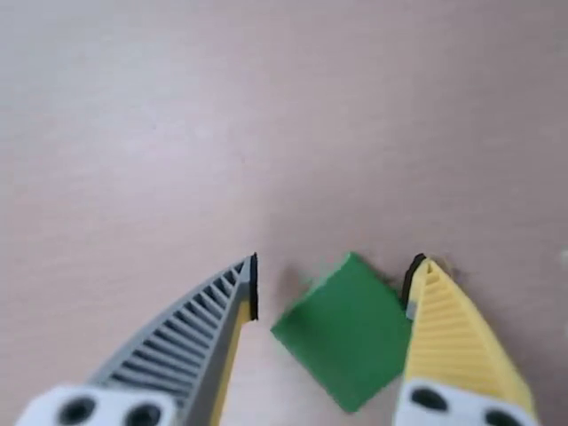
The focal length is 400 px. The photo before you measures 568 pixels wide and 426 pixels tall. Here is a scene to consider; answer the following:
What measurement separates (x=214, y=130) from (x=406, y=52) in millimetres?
73

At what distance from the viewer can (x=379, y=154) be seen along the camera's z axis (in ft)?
0.469

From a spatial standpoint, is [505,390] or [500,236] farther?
[500,236]

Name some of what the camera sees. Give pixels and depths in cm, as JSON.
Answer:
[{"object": "green square", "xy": [346, 342], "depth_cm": 13.1}]

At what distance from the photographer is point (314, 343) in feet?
0.437

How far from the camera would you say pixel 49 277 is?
16.4 cm

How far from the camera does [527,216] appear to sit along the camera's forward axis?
0.134 metres

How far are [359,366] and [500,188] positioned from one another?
0.075 meters

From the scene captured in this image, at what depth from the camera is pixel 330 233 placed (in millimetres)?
147

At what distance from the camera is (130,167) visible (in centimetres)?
15.6

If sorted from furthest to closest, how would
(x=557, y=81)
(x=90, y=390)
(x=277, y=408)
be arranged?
(x=277, y=408), (x=557, y=81), (x=90, y=390)

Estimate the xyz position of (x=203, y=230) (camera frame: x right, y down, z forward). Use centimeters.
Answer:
(-2.7, 0.8, 15.2)

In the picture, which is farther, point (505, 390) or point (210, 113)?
point (210, 113)

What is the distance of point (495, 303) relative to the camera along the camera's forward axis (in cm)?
13.9

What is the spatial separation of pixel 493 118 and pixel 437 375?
0.305 ft

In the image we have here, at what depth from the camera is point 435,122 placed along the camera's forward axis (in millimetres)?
140

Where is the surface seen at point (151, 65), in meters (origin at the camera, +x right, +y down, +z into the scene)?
(-0.047, -0.054, 0.154)

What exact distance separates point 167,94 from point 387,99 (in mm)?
81
